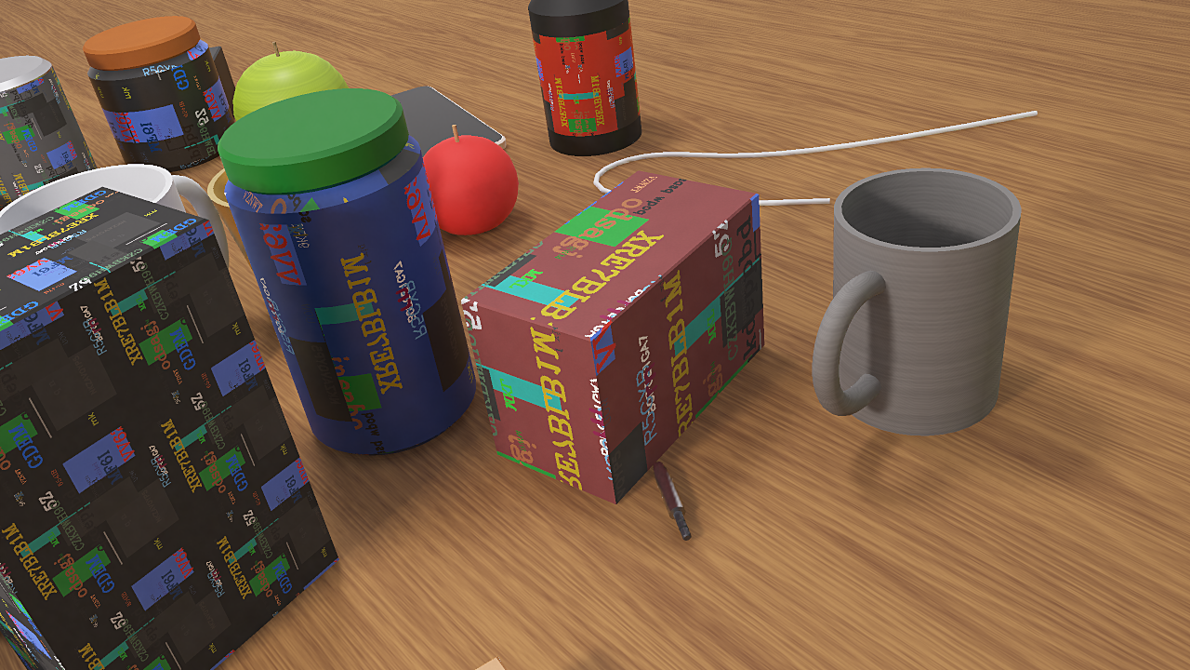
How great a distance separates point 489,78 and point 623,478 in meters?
0.535

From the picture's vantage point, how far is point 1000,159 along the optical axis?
608mm

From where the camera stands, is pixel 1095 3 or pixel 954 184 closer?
pixel 954 184

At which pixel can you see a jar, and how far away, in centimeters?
[159, 92], 72.5 centimeters

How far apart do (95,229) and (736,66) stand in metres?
0.583

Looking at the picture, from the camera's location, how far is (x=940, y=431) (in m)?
0.411

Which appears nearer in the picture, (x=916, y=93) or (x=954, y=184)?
(x=954, y=184)

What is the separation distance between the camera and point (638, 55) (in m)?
0.850

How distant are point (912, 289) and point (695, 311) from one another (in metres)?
0.087

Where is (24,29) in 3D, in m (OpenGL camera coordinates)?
(-0.692, 0.370, -1.210)

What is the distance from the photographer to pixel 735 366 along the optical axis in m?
0.459

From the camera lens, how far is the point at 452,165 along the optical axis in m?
0.576

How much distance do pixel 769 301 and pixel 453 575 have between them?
0.222 metres

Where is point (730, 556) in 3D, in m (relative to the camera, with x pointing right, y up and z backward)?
(0.050, -0.083, -0.372)

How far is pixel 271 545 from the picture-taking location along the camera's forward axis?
365 mm

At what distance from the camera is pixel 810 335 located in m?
0.482

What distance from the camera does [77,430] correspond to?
293 mm
